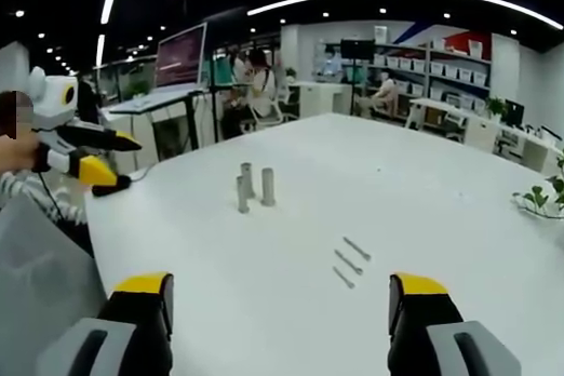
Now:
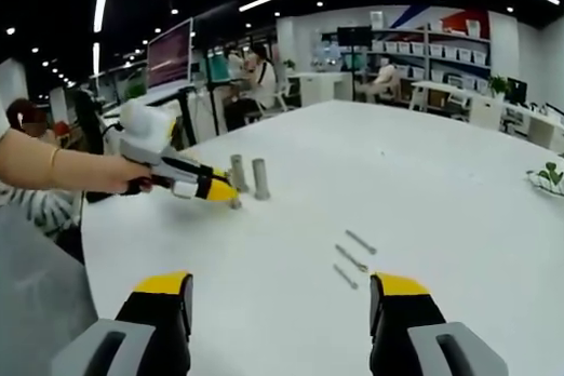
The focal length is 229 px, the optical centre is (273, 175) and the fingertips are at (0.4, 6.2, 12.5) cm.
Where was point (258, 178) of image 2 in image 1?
[266, 186]
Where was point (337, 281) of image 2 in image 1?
[336, 283]
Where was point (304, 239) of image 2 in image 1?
[306, 243]
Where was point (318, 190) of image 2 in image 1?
[319, 200]
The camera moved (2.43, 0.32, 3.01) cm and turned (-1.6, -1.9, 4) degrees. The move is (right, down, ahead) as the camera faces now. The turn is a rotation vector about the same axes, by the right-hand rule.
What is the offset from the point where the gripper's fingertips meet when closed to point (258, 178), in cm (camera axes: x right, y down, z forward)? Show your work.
Match in image 1: (266, 186)
Lens distortion: small
Without the rotation = (266, 186) rotated by (1.6, 1.9, -4) degrees = (274, 180)
Shift in x = 274 − 258 = 16 px
Pixels from centre = 274 − 273 = 1 px
Depth = (focal length × move right − pixels from centre × move ahead) / shift = (229 × 2.43 − 1 × 3.01) / 16 = (556.47 − 3.01) / 16 = 553.46 / 16 = 34.6 cm
Right of the camera = (x − centre x) × depth / focal length = (258 − 273) × 34.6 / 229 = -2.3 cm
Down from the camera = (y − centre y) × depth / focal length = (178 − 175) × 34.6 / 229 = 0.5 cm
From the fingertips = (right, down, depth) − fingertips = (-2.3, 0.5, 34.6) − (0.4, 6.2, 12.5) = (-2.7, -5.7, 22.1) cm
Would the fingertips close on that exact spot? no
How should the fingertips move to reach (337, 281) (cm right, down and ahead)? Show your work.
Match in image 1: (336, 283)
Lens distortion: too large to triangulate
Estimated depth ≈ 21.2 cm
Right of the camera ≈ 6.6 cm
Down from the camera ≈ 10.9 cm
From the fingertips = (right, down, depth) − fingertips = (6.6, 10.9, 21.2) − (0.4, 6.2, 12.5) = (6.2, 4.7, 8.7) cm
Would the fingertips close on that exact spot? no
